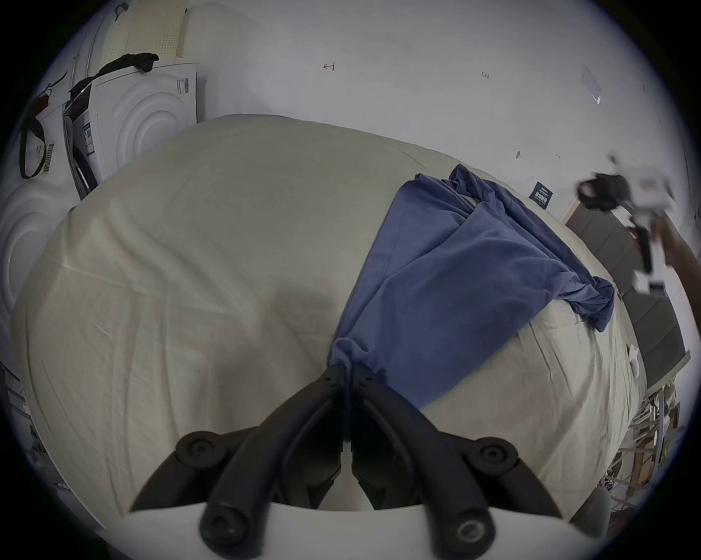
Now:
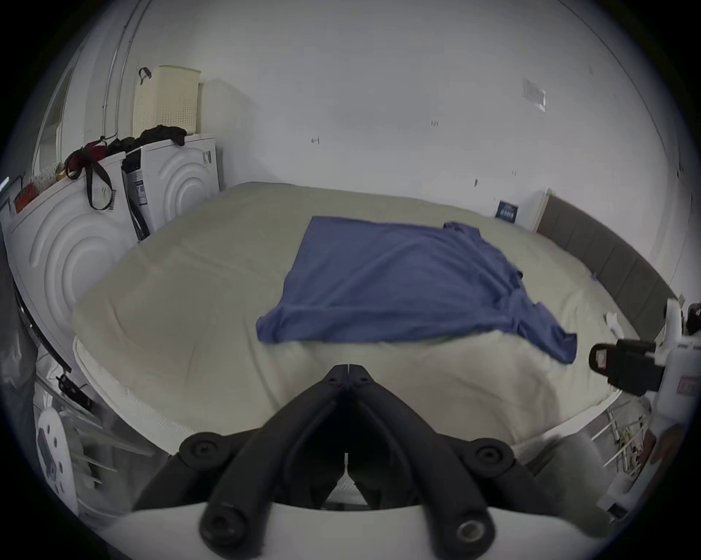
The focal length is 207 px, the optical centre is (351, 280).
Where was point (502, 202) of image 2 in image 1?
[539, 184]
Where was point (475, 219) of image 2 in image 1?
[517, 198]
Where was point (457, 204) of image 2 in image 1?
[492, 174]
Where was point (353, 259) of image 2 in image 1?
[416, 251]
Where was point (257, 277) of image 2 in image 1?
[198, 292]
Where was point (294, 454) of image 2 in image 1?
on the gripper
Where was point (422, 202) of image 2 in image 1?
[459, 163]
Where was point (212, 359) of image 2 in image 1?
out of view
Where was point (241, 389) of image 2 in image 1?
out of view
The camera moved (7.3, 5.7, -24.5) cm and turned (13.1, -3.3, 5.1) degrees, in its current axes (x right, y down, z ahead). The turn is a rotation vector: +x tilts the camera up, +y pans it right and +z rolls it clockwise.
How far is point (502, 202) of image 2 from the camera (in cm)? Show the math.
Match in image 1: (539, 184)
Lens distortion: too large to triangulate
Estimated depth ≈ 108.5 cm
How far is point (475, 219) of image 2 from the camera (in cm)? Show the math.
Match in image 1: (517, 198)
Lens distortion: too large to triangulate
Estimated depth ≈ 92.1 cm
